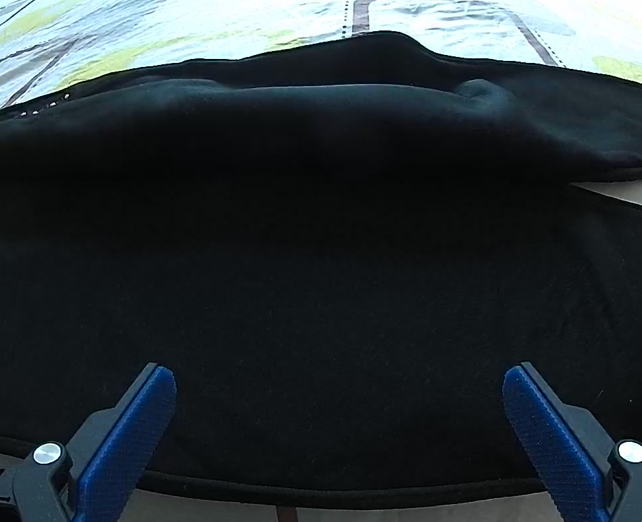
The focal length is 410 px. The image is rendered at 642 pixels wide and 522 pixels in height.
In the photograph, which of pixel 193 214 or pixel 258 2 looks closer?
pixel 193 214

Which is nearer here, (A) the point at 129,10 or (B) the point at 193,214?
(B) the point at 193,214

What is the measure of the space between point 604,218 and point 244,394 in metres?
0.210

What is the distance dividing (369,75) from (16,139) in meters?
0.249

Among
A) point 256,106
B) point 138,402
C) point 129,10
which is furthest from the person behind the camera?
point 129,10

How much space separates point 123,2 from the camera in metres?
0.479

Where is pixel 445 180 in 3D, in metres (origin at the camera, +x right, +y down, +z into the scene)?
(0.066, -0.043, 0.207)

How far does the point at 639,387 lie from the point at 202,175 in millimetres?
246

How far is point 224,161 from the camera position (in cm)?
21.2

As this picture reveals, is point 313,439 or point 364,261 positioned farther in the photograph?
point 364,261

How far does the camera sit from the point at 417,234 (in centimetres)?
18.9

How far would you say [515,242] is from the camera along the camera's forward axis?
0.602ft

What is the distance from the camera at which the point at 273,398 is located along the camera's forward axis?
148mm

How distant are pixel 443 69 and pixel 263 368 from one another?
246 mm

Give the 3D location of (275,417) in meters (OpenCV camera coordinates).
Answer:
(-0.017, 0.058, 0.143)

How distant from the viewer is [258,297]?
0.568 feet

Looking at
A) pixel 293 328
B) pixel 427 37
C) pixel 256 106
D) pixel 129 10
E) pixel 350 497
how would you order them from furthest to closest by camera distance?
pixel 129 10, pixel 427 37, pixel 256 106, pixel 293 328, pixel 350 497

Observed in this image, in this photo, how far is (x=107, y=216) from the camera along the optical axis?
0.200m

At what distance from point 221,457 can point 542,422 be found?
0.362ft

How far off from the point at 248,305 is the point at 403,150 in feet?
0.364

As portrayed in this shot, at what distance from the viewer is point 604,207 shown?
196mm

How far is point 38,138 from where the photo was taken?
0.209 meters

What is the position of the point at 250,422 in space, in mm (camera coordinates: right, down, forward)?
(-27, 60, 142)
